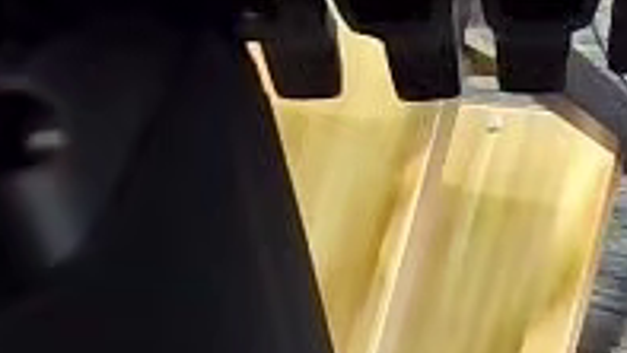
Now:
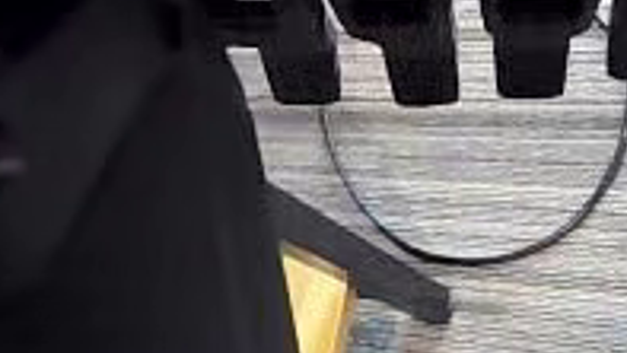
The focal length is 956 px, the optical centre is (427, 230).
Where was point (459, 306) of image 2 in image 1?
out of view
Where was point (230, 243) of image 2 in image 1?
on the gripper
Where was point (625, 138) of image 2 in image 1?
out of view
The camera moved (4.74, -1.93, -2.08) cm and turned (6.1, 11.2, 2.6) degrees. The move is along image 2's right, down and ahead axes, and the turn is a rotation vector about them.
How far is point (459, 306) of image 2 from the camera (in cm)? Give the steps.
Same point in image 1: out of view, so can't triangulate
Estimated depth ≈ 66.4 cm
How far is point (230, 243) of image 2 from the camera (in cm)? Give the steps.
Same point in image 1: it moves with the camera, so can't triangulate
Estimated depth ≈ 6.2 cm
